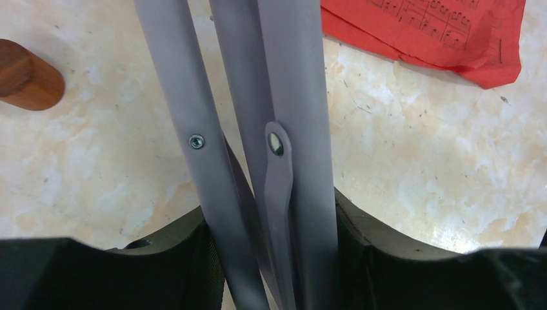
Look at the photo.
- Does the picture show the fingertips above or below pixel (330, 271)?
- Above
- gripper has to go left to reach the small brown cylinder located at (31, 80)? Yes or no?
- Yes
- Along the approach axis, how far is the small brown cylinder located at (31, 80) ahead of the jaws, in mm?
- 35 mm
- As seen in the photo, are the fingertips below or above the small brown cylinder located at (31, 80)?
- Below
